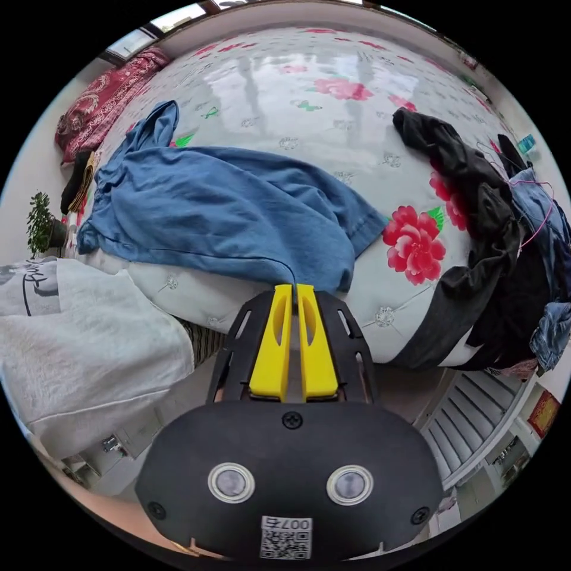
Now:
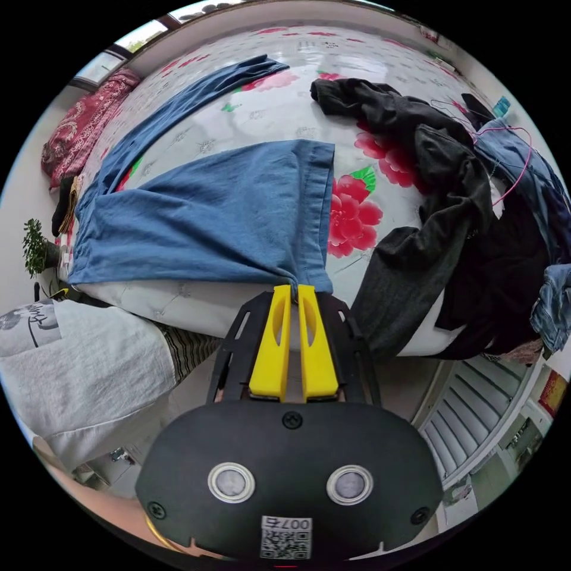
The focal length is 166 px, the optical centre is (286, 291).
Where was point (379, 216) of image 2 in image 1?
[443, 253]
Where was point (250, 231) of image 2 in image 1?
[351, 250]
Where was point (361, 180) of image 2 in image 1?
[433, 219]
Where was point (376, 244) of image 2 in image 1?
[440, 276]
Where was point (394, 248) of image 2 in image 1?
[453, 283]
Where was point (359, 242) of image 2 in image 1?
[429, 273]
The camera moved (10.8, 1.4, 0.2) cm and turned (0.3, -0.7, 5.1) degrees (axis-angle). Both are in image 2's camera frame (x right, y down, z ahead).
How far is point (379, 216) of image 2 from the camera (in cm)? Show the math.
Match in image 1: (443, 253)
Lens distortion: too large to triangulate
Estimated depth ~ 16.0 cm
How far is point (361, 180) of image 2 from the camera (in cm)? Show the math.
Match in image 1: (433, 219)
Lens distortion: too large to triangulate
Estimated depth ~ 15.8 cm
